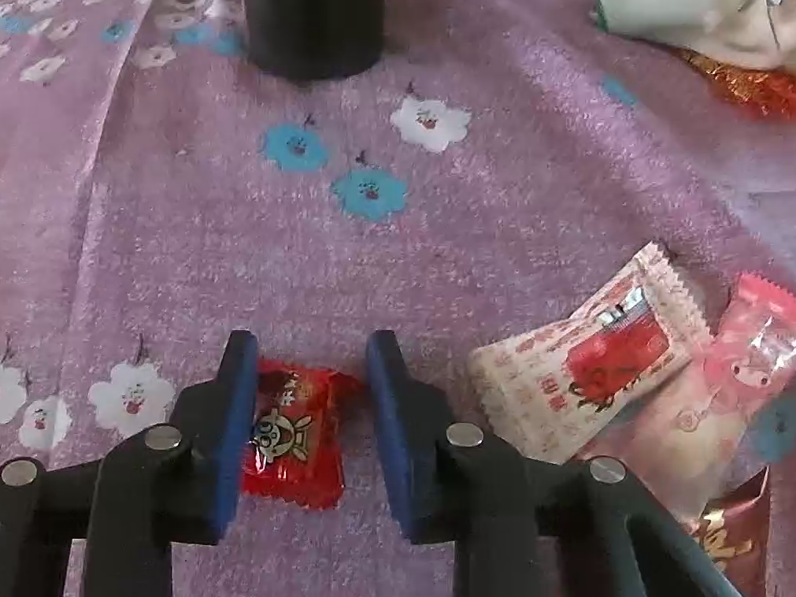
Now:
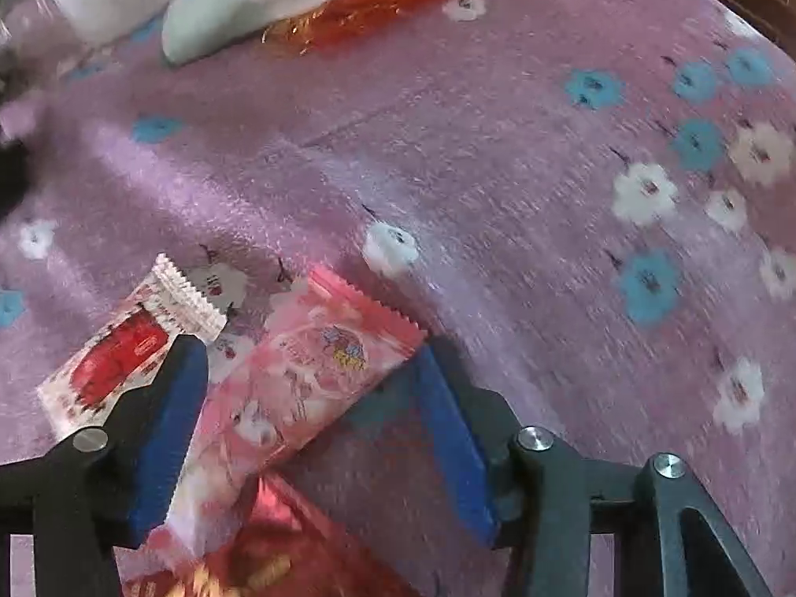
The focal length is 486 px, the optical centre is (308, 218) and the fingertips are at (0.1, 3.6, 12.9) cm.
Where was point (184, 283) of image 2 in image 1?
[680, 288]
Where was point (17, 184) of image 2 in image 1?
[376, 37]
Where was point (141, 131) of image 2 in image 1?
[605, 82]
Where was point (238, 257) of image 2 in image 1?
[694, 269]
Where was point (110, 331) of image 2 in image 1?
[621, 314]
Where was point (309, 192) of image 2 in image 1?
[760, 240]
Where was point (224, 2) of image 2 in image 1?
[687, 11]
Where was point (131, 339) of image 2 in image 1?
[639, 332]
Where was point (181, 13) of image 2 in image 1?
out of view
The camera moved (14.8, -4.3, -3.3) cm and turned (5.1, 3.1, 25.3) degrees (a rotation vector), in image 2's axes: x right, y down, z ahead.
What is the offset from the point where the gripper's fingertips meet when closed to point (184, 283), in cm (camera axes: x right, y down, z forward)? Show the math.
In image 1: (680, 288)
Lens distortion: too large to triangulate
Estimated depth ≈ 16.0 cm
Right of the camera = (x - centre x) · depth / focal length = (184 - 308) · 16.0 / 486 = -4.1 cm
Down from the camera = (y - centre y) · depth / focal length = (283 - 218) · 16.0 / 486 = 2.1 cm
Offset = (right, down, depth) - fingertips = (-4.1, 2.1, 16.0) - (0.1, 3.6, 12.9) = (-4.2, -1.5, 3.1) cm
Between the fingers? no
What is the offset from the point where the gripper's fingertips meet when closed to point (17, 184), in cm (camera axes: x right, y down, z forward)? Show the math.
In image 1: (376, 37)
Lens distortion: too large to triangulate
Estimated depth ≈ 22.9 cm
Right of the camera ≈ -15.7 cm
Down from the camera ≈ -1.8 cm
Offset = (right, down, depth) - fingertips = (-15.7, -1.8, 22.9) - (0.1, 3.6, 12.9) = (-15.8, -5.4, 10.0) cm
Between the fingers? no
